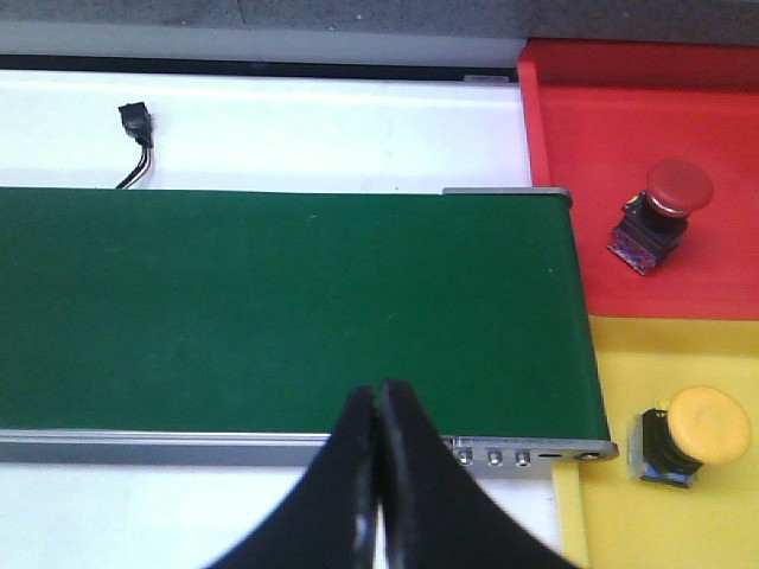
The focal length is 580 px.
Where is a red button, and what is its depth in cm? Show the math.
Location: (681, 189)
Endpoints: (648, 188), (713, 188)
Apparent size = 713 - 648 = 65 px
Real size ≈ 3.7 cm
Distance from the camera = focal length · real size / apparent size = 580 · 3.7 / 65 = 33.0 cm
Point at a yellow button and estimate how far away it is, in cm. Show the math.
Location: (709, 427)
Endpoints: (709, 388), (709, 462)
Apparent size = 462 - 388 = 74 px
Real size ≈ 3.5 cm
Distance from the camera = focal length · real size / apparent size = 580 · 3.5 / 74 = 27.4 cm
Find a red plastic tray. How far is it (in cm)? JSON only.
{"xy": [612, 109], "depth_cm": 48.7}
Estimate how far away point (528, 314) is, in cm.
31.9
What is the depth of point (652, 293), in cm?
39.9
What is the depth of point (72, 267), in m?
0.33
